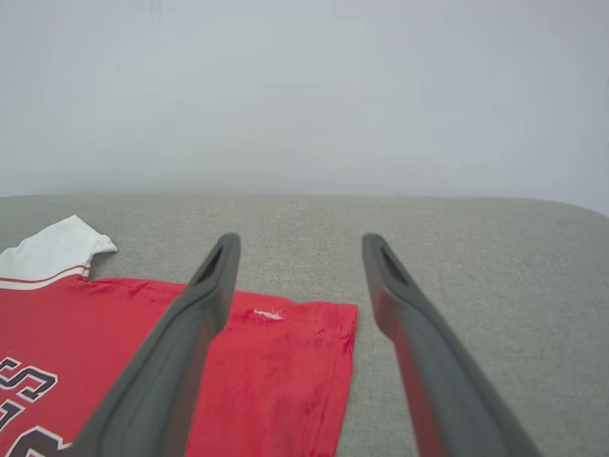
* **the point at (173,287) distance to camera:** 30.1 cm.
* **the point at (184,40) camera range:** 49.9 cm.
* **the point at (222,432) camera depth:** 20.5 cm.
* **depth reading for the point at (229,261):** 9.4 cm.
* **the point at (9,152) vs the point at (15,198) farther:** The point at (9,152).
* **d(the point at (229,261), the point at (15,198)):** 67.8 cm.
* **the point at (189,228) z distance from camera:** 39.8 cm.
